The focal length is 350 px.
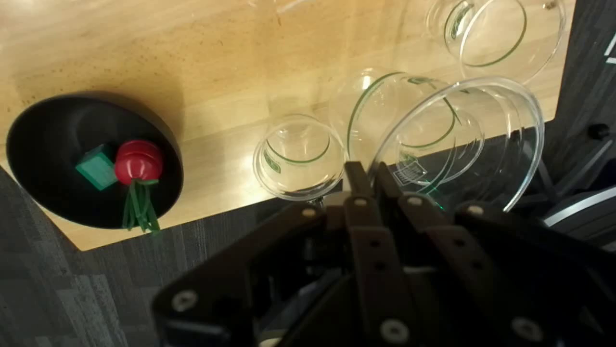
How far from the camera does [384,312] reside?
71mm

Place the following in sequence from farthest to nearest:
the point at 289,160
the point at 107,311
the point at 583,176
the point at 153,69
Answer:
the point at 107,311
the point at 583,176
the point at 289,160
the point at 153,69

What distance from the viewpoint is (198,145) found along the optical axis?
45.1 cm

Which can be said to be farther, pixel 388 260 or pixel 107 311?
pixel 107 311

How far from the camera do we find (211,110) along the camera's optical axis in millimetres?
427

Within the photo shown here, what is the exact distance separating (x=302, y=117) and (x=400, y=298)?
1.262 ft

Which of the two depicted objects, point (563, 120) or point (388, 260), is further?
point (563, 120)

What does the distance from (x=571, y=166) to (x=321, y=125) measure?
1607 mm

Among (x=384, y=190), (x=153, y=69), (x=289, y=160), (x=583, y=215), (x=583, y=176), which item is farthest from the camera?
(x=583, y=176)

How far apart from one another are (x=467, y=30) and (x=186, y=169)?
1.267 feet

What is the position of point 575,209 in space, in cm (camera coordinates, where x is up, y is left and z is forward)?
(-11.1, -87.2, 115.7)

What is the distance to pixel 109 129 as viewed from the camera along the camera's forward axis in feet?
1.39

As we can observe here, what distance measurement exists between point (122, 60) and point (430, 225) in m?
0.39

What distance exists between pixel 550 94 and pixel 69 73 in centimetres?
59.4

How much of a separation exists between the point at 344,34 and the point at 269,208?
118.3 cm

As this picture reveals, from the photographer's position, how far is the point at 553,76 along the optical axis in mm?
460

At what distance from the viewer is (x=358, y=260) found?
3.47 inches

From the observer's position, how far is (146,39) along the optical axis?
1.236 feet

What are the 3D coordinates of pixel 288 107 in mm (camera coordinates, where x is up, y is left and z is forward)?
(84, 26, 436)

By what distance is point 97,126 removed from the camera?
41.9 cm

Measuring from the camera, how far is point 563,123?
1457 millimetres

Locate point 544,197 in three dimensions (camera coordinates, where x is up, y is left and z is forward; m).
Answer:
(-0.092, -0.986, 1.481)

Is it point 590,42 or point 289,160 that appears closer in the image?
point 289,160
